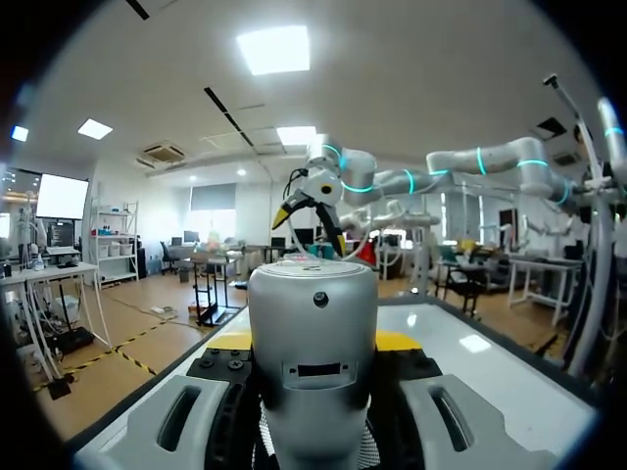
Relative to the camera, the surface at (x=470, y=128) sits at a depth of 2.12 m.
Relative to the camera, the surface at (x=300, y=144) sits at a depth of 3.40 m.
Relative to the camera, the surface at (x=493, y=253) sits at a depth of 2.89 m.
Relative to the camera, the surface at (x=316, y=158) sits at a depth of 0.49 m.
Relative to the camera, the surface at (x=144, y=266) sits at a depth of 3.55 m.
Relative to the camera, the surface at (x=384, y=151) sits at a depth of 3.47 m.
